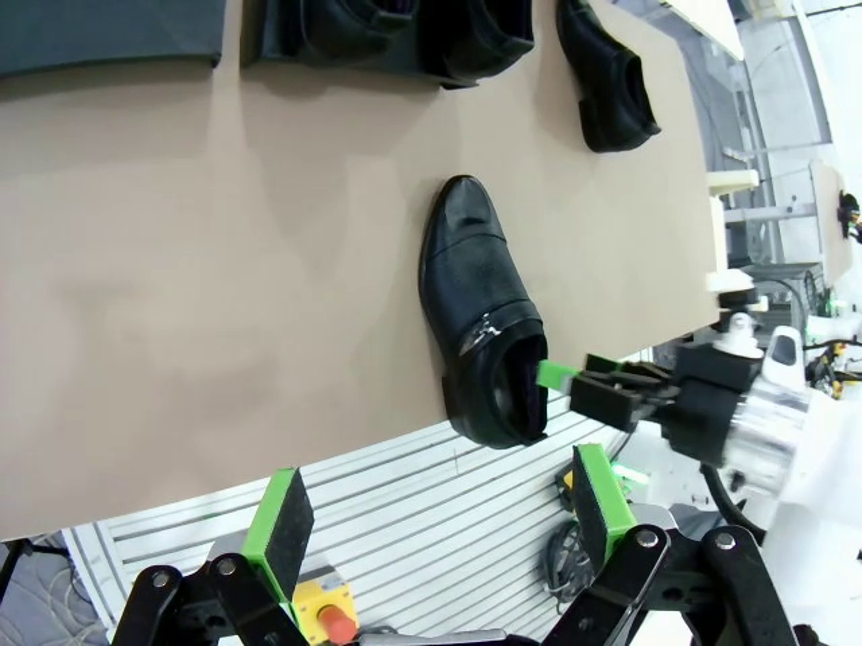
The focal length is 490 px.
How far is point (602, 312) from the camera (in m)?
0.652
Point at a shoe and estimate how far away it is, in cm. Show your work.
Pixel: (482, 323)
Edge pixels: (450, 180), (512, 446)
Size in pixels = √((512 - 450)² + (446 - 180)²) = 273 px
Actual size ≈ 26.7 cm
Depth = focal length · actual size / size in pixels = 490 · 26.7 / 273 = 47.9 cm
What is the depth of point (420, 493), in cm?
65.9
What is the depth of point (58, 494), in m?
0.293
